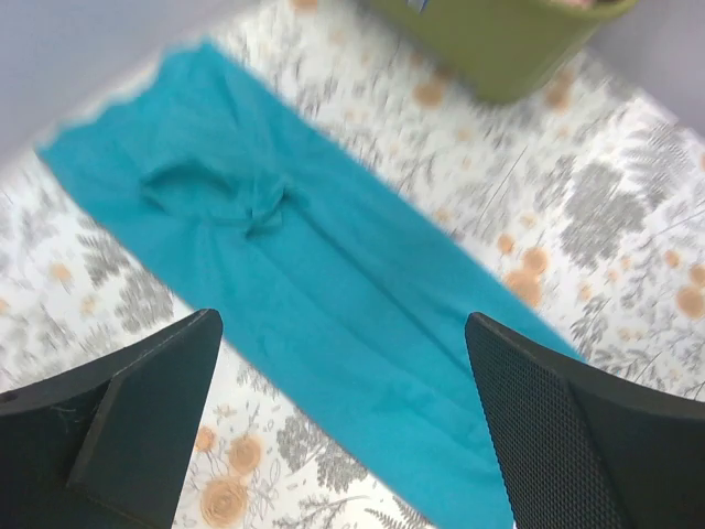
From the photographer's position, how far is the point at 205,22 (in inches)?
20.21

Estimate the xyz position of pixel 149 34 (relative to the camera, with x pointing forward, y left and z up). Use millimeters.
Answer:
(478, 218, 262)

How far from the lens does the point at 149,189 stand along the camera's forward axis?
415mm

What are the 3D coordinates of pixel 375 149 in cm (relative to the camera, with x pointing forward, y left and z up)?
(49.8, -3.6, 13.7)

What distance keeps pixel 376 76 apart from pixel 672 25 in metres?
0.394

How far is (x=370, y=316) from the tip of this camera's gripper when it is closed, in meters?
0.286

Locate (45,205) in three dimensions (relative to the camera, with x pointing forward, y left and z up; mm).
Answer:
(417, 291, 61)

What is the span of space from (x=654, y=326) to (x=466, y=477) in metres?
0.290

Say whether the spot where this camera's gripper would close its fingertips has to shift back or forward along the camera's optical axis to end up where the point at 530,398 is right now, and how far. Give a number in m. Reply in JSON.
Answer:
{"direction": "back", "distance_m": 0.052}

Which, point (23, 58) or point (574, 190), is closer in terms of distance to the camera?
point (23, 58)

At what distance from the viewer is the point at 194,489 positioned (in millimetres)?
368

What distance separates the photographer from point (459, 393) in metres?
0.427

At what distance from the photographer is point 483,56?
48.2 cm

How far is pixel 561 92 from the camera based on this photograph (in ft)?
1.879

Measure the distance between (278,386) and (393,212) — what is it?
21.8 cm

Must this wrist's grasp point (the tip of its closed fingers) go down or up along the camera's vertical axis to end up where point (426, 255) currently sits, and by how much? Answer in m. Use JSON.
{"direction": "up", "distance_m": 0.032}

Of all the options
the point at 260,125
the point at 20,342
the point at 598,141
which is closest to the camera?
the point at 20,342

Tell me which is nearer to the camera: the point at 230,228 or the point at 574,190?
the point at 230,228

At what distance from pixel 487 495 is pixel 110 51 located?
23.23 inches

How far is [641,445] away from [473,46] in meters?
0.510

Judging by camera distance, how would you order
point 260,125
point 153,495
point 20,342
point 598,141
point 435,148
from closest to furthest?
point 153,495
point 20,342
point 260,125
point 435,148
point 598,141

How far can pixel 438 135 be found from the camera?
519 millimetres

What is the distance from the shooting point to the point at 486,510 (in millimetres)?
399

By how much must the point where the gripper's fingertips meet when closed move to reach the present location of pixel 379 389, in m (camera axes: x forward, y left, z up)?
(0.262, -0.035, -0.097)

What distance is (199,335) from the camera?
0.431ft

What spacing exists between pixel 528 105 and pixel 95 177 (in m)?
0.517

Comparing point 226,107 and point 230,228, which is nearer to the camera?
point 230,228
